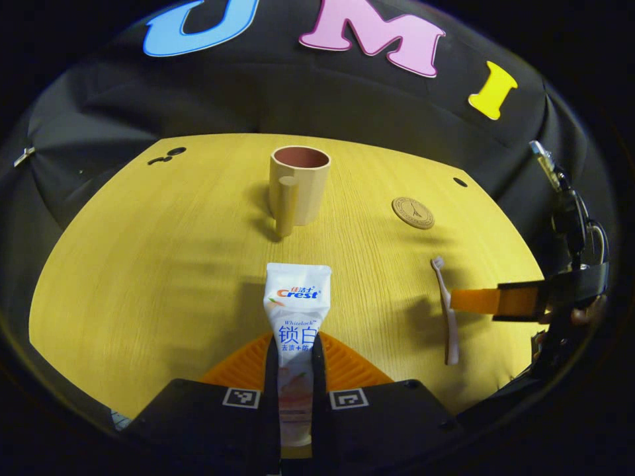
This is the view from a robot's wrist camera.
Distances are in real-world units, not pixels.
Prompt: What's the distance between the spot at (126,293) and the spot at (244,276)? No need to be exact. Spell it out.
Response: Fifteen centimetres

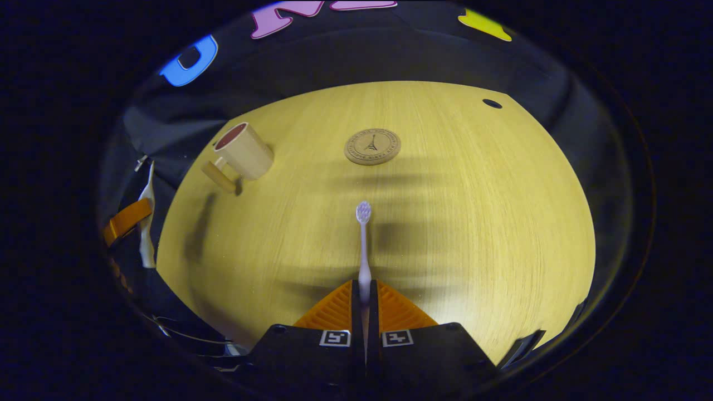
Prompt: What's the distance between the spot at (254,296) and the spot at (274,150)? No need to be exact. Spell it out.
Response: Thirty-two centimetres

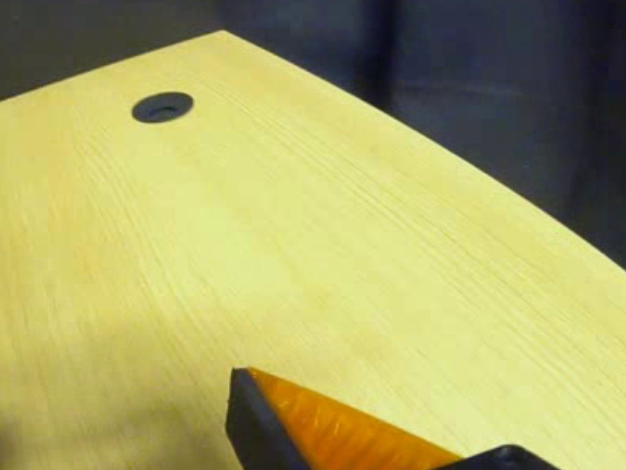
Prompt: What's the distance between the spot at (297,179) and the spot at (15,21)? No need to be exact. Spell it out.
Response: Thirty-two centimetres

